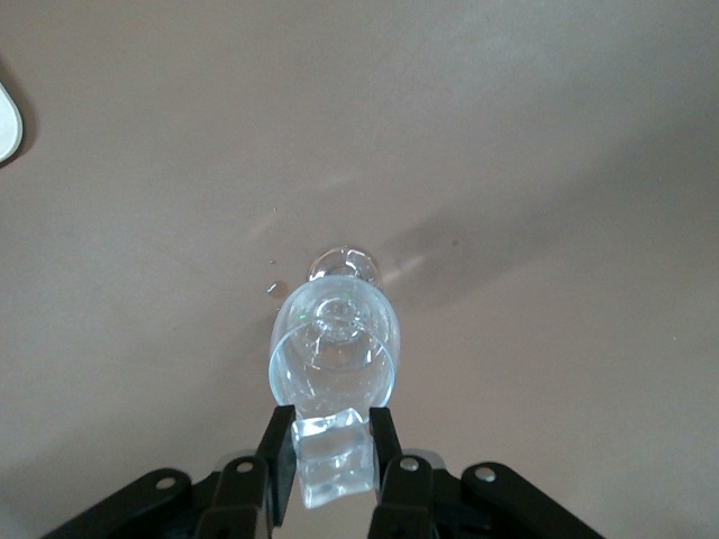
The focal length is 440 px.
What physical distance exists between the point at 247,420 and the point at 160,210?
0.740 ft

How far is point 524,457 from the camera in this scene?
0.453 meters

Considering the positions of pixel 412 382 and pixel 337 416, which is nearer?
pixel 337 416

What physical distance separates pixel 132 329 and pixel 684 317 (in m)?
0.539

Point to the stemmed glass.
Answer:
(334, 352)

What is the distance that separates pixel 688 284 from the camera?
411mm

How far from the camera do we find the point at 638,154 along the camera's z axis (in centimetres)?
38.6

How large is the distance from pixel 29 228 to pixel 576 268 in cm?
51.5

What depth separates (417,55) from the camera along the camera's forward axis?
37.0cm

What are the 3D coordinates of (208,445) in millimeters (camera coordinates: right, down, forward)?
(-161, 182, 452)

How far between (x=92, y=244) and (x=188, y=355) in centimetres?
13.8

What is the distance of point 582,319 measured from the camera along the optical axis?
0.419m

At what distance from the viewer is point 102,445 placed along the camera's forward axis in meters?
0.453

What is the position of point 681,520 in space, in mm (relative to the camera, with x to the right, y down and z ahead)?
(346, 270, 468)

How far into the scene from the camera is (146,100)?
0.378 m

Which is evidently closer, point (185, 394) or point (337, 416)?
point (337, 416)

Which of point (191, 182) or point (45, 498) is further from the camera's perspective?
point (45, 498)

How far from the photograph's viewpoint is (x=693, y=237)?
0.401m
